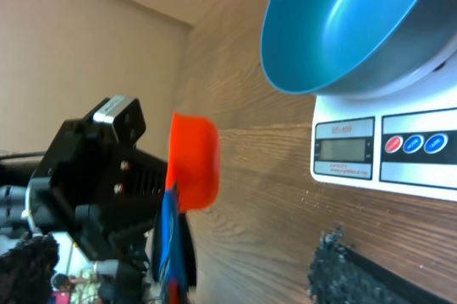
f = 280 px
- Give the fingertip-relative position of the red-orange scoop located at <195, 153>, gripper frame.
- Right 0.003 m, then up 0.009 m, then forward 0.060 m.
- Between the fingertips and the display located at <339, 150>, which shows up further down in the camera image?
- The fingertips.
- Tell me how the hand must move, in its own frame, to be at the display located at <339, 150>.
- Right 0.148 m, then down 0.041 m, then forward 0.174 m.
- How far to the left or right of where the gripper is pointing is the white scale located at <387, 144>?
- Right 0.165 m.
